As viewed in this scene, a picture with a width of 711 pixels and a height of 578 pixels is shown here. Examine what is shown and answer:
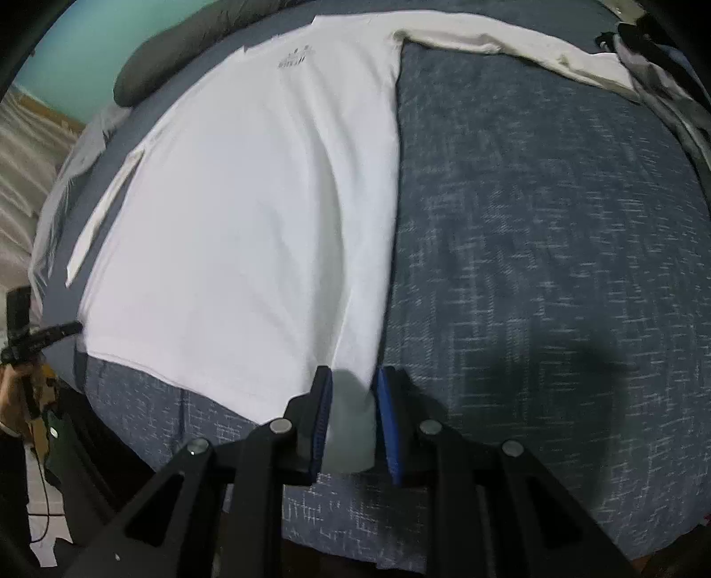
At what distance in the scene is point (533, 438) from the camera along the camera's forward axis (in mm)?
94

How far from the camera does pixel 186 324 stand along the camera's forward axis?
0.614 ft

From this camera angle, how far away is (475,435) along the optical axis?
0.107 m

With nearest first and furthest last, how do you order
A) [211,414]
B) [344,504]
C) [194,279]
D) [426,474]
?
1. [426,474]
2. [344,504]
3. [211,414]
4. [194,279]

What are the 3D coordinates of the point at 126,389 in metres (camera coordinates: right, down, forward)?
(-0.244, 0.094, 0.211)

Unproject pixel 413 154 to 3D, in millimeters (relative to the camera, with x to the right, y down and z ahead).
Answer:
(45, -106, 170)

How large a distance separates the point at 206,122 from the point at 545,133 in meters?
0.405

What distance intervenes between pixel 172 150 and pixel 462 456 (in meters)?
0.471

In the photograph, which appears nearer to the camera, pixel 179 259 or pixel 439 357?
pixel 439 357

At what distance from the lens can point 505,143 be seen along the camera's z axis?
0.147m

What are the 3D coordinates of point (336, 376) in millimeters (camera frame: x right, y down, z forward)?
(-7, 38, 136)

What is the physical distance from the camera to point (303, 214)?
0.175 meters

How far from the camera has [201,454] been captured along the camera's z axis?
0.210ft

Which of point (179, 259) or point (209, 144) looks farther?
point (209, 144)

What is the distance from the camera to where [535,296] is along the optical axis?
115mm

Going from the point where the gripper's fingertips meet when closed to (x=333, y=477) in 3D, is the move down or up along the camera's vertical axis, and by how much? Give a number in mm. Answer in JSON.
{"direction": "down", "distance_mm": 57}

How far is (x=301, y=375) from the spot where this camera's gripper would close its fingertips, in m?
0.033

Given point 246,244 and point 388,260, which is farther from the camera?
point 246,244

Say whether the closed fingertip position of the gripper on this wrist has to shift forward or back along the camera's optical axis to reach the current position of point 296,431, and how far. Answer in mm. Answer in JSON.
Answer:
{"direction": "back", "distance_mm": 49}

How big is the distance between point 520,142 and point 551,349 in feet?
0.476

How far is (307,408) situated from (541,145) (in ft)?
0.720

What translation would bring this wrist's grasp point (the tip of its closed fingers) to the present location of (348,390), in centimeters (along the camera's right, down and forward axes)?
(-0.2, 0.7, 0.3)

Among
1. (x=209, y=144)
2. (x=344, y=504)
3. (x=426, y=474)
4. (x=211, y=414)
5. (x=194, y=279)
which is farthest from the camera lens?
(x=209, y=144)

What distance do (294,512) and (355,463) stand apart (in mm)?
58

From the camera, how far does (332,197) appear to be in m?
0.171

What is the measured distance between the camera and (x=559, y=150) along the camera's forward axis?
0.129m

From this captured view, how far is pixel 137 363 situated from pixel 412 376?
0.817ft
